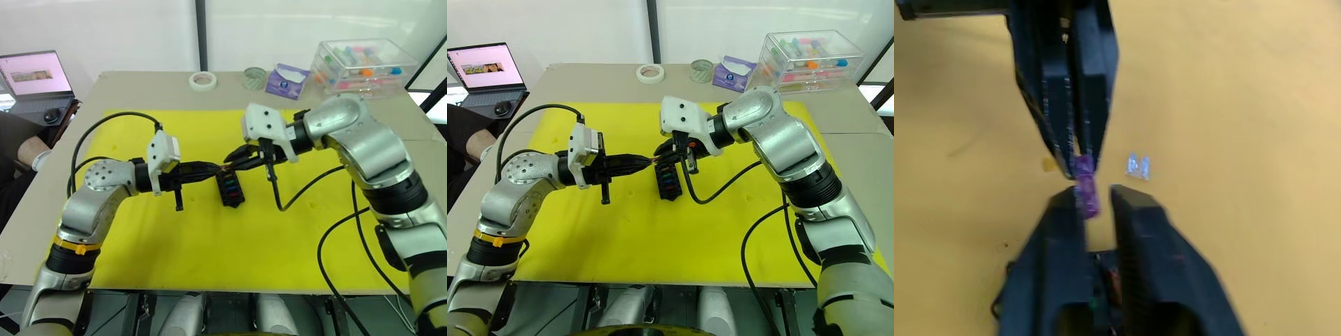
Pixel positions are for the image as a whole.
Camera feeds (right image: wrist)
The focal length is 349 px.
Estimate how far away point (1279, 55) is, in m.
0.347
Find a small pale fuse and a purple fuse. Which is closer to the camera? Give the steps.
Small pale fuse: pixel (1138, 164), depth ≈ 26.1 cm
Purple fuse: pixel (1086, 191), depth ≈ 9.4 cm
Comparison: 9.4 < 26.1
Answer: purple fuse
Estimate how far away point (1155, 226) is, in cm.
7.5
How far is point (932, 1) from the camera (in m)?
0.142
